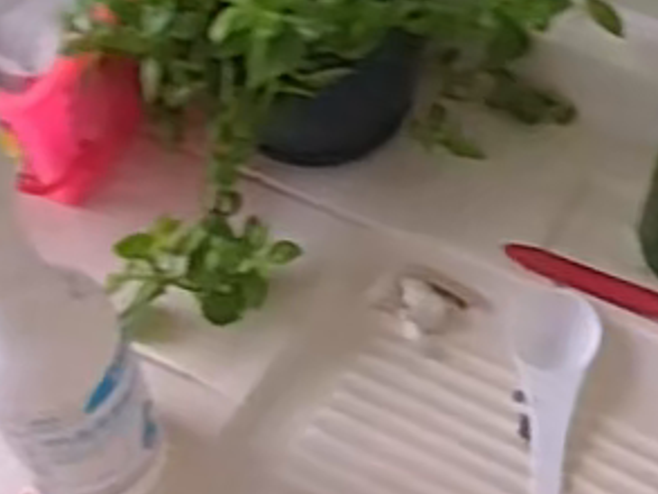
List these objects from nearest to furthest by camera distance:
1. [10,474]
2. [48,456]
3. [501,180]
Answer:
[48,456] → [10,474] → [501,180]

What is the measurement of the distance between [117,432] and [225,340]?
0.126 meters

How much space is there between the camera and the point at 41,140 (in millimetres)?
712

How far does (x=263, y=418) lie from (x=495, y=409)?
12.3 centimetres

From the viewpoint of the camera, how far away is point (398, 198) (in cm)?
75.8

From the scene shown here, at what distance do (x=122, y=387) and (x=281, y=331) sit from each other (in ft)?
0.474

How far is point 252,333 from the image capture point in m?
0.717

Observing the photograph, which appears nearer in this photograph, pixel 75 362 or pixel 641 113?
pixel 75 362

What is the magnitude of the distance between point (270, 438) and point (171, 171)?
0.220 meters

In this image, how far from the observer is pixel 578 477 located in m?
0.654

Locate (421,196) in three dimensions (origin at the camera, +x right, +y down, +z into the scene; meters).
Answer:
(0.054, -0.030, 0.756)

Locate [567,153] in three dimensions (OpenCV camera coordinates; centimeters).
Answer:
(14.2, -5.5, 76.0)

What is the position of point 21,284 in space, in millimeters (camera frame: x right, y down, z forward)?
(-119, 15, 515)

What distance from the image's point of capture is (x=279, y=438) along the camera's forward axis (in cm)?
67.9

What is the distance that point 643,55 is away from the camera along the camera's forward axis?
71.2 cm

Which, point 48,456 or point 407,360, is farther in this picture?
point 407,360

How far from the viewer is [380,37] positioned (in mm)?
674

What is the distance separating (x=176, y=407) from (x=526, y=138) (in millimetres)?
263

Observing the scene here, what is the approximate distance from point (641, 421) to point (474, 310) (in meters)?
0.114

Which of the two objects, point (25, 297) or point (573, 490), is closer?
point (25, 297)

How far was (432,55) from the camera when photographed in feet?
2.418

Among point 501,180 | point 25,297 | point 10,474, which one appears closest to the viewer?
point 25,297

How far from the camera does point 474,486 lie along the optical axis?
66.3 centimetres
